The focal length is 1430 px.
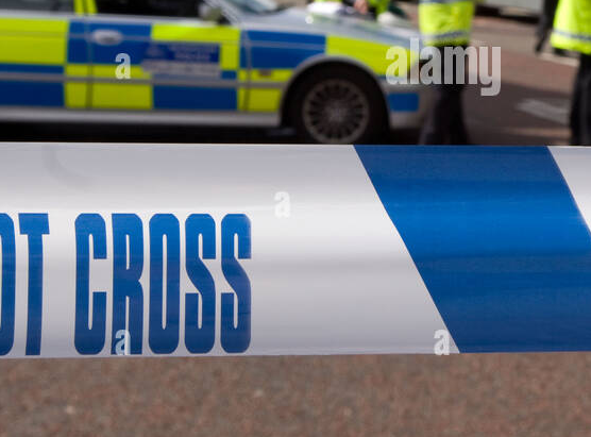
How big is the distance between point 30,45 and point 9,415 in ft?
19.2

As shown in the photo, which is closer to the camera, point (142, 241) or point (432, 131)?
point (142, 241)

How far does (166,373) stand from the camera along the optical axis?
513 centimetres

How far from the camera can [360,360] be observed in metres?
5.25

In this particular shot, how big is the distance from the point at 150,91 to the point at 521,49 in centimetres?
1042

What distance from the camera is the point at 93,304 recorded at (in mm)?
2338

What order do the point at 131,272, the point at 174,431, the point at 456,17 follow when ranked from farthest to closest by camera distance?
the point at 456,17, the point at 174,431, the point at 131,272

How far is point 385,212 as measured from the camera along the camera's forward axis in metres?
2.37

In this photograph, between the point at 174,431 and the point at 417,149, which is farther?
the point at 174,431

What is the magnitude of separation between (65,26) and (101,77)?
433 mm

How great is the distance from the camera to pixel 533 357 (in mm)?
5296

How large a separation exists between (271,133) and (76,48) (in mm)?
1474

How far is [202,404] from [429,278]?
246cm

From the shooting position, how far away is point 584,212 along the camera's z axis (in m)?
2.36

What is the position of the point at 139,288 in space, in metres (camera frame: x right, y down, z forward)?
(-0.25, 0.11, 2.34)

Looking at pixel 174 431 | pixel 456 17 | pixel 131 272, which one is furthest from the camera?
pixel 456 17

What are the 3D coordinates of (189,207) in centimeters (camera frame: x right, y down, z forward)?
(-17, -2, 236)

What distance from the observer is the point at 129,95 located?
398 inches

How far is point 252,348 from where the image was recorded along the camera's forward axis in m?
2.38

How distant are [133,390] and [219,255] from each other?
2.62 m

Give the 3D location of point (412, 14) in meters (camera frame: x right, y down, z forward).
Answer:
(2.19, -3.83, 26.63)

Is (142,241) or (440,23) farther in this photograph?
(440,23)

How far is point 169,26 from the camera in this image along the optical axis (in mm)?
9940
